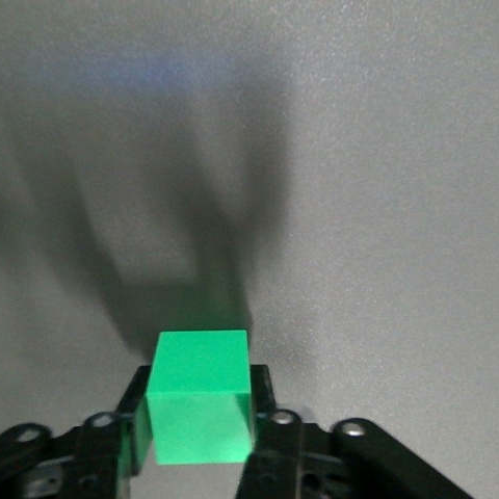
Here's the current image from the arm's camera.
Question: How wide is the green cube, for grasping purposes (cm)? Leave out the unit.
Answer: 3.4

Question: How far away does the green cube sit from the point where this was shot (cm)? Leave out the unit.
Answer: 13.1

